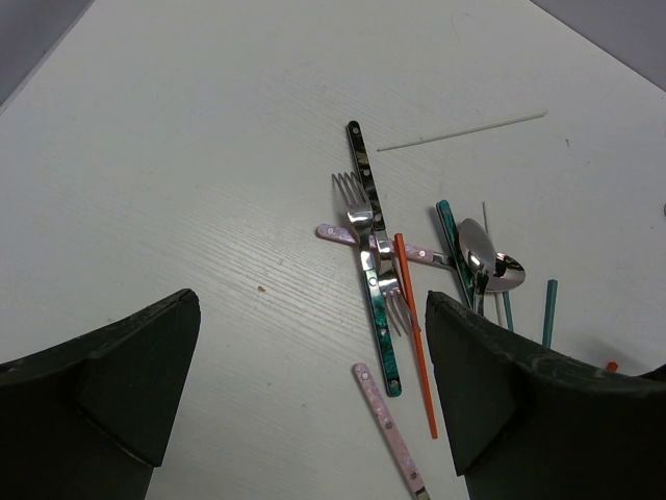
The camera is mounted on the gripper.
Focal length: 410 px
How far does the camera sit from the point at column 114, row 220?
Close to 331 mm.
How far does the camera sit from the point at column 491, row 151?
Close to 450 mm.
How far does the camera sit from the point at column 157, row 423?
Close to 114 mm.
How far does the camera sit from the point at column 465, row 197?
Close to 428 mm.
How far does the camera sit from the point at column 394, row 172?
Close to 410 mm.
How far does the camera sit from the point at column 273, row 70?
Close to 398 mm.
